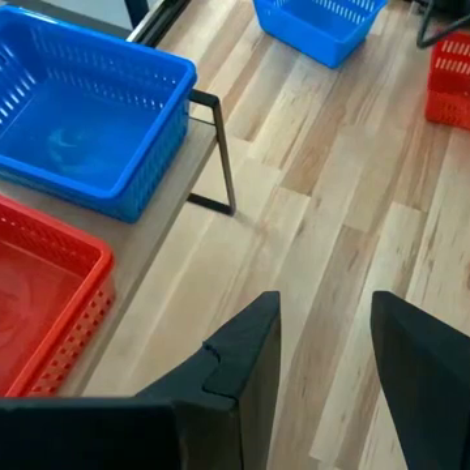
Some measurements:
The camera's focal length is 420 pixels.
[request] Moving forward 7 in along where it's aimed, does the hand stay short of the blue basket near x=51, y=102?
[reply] yes
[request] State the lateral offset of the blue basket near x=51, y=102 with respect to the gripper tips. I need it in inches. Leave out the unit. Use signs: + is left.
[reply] 7.9
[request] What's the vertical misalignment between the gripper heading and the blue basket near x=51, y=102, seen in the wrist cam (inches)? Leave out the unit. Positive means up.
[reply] 1.7
